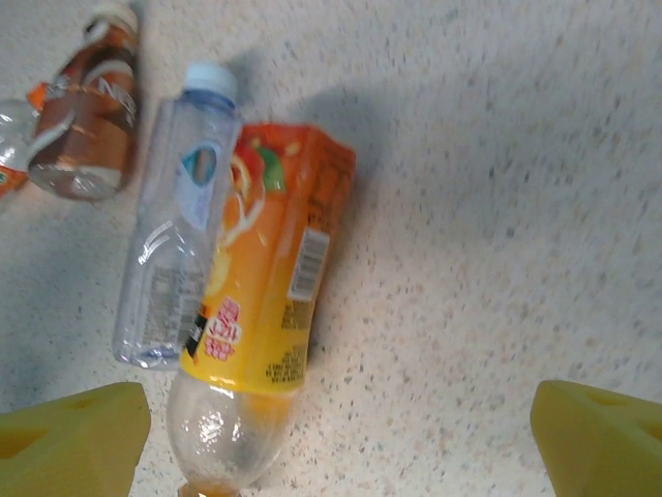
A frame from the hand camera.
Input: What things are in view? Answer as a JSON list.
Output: ["orange-labelled bottle", "clear bottle with pale blue cap", "brown-labelled bottle", "partly visible clear bottle with orange label", "speckled surface", "gripper fingers"]
Input: pointing at the brown-labelled bottle at pixel (92,103): required horizontal and vertical move
(Unit: cm) Leave out the unit. Count left and down as positive.
Output: 17.0, -4.2
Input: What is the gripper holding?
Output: The gripper isn't holding anything.
Input: left or right of the gripper, the orange-labelled bottle at pixel (271,281)?
Output: left
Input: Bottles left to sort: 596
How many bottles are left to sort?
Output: 596 bottles
Input: how far do I still have to push forward to be even with the orange-labelled bottle at pixel (271,281)
(Unit: cm) Leave out the unit.
Output: 9.0
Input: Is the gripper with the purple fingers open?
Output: It's open, but its fingers are yellow.
